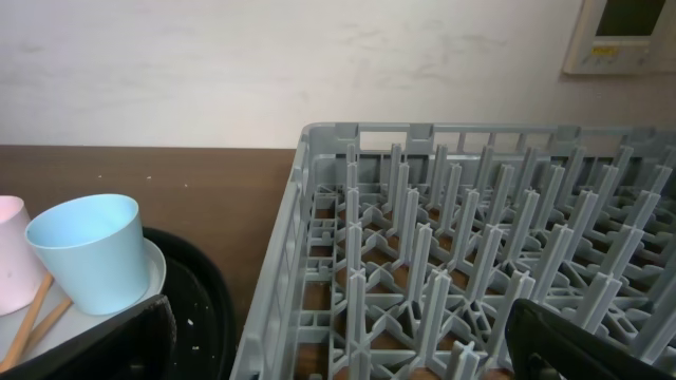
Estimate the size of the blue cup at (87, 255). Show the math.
Actual size ≈ 9.9 cm
Edges: (78, 199), (97, 313)
Apparent size = √((97 - 78)² + (313 - 199)²) = 116 px
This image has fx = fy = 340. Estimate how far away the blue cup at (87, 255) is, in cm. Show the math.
Distance = focal length × actual size / apparent size = 340 × 9.9 / 116 = 29.0 cm
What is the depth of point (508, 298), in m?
0.226
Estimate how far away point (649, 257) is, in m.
0.351
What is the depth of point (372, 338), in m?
0.267
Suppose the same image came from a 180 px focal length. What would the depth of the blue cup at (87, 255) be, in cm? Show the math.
Distance = focal length × actual size / apparent size = 180 × 9.9 / 116 = 15.4 cm
